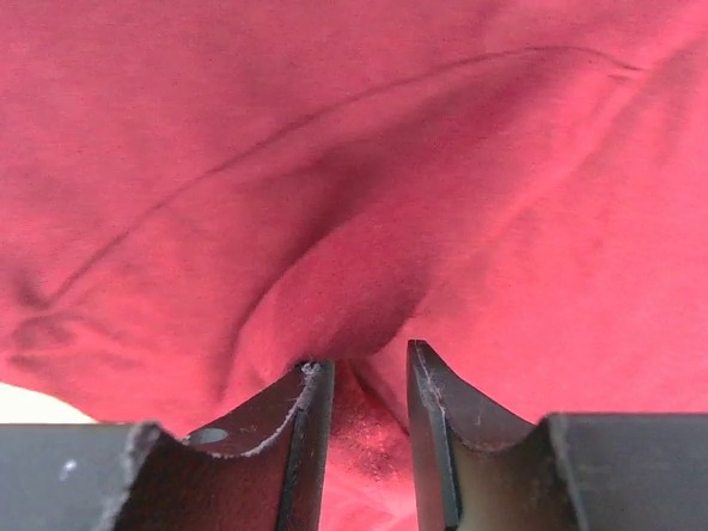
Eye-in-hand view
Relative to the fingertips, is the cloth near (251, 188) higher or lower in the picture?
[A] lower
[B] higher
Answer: B
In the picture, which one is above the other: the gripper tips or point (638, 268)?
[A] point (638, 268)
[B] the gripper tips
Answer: A
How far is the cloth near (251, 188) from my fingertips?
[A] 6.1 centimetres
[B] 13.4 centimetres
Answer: A
